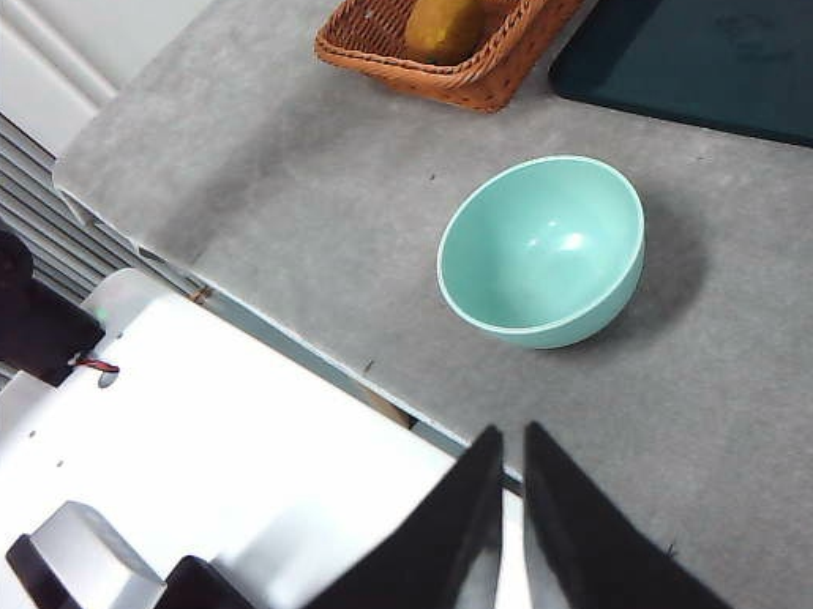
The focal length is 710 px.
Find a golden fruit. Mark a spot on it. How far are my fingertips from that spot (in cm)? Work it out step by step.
Where the fingertips would meet: at (515, 447), depth: about 12.3 cm
Golden fruit: at (445, 19), depth: about 54.7 cm
Ahead = object depth - fingertip depth = 54.7 - 12.3 = 42.4 cm
Right of the fingertips: about -5.0 cm
Down from the fingertips: about -22.7 cm
Straight-line distance = sqrt(ahead^2 + right^2 + down^2) = sqrt(42.4^2 + (-5.0)^2 + (-22.7)^2) = 48.4 cm
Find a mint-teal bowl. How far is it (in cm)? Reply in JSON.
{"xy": [543, 253], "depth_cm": 45.6}
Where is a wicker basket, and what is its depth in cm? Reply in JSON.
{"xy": [389, 33], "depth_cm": 62.6}
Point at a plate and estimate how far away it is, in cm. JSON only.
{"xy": [782, 43], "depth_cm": 47.4}
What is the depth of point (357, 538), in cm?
39.2
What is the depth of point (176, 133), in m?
0.711
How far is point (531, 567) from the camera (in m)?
0.114
